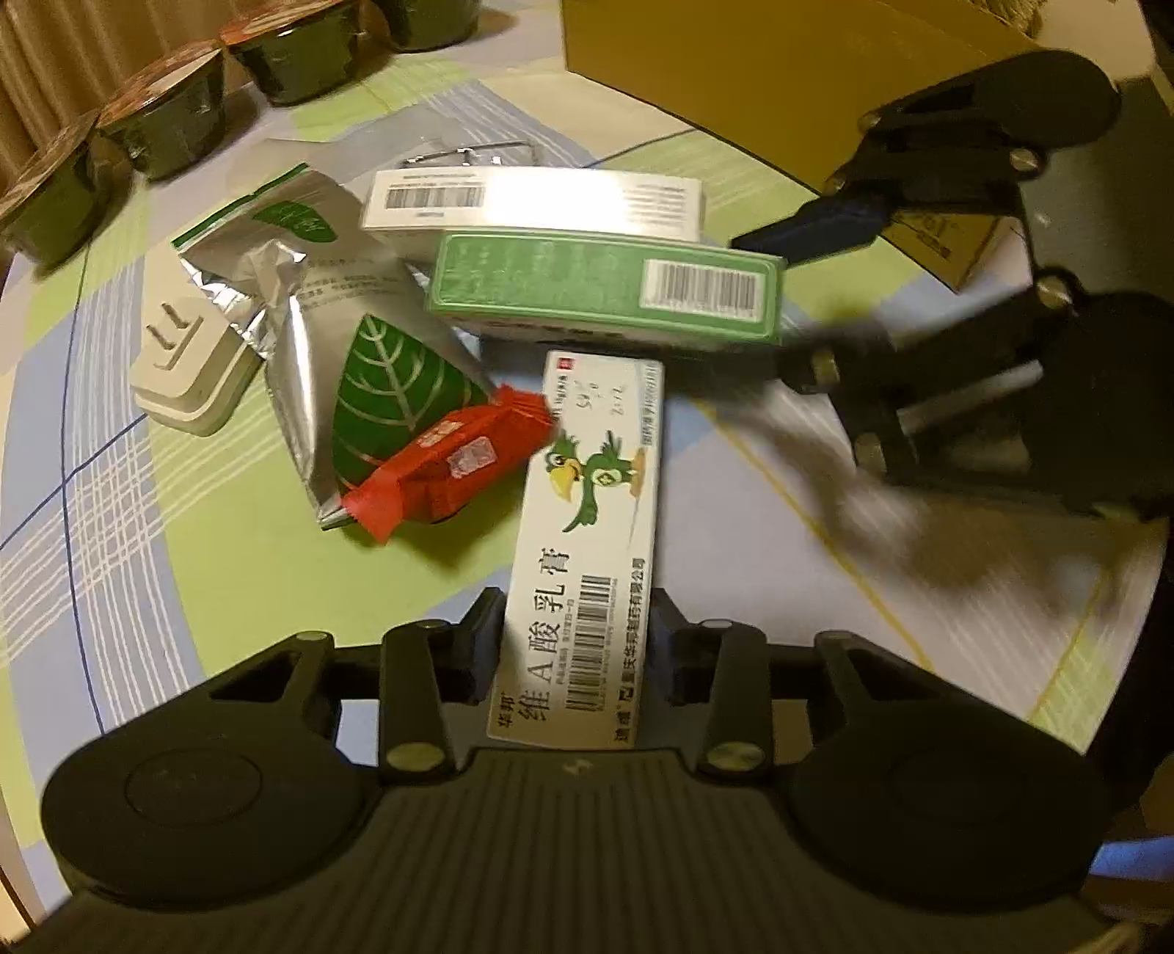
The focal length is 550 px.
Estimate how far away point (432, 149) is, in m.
0.310
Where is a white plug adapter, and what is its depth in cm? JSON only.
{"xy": [184, 368], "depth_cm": 20.2}
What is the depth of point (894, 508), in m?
0.195
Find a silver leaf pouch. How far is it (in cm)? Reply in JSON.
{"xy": [353, 346], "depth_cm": 17.3}
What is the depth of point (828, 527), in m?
0.193
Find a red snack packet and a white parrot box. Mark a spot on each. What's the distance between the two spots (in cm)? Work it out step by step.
Red snack packet: pixel (448, 470), depth ≈ 16.1 cm
White parrot box: pixel (588, 529), depth ≈ 15.8 cm
Offset across the image ≈ 4.5 cm
Depth offset = 16.1 − 15.8 = 0.3 cm
Distance = √(offset across the image² + depth offset²) = √(4.5² + 0.3²) = 4.5 cm
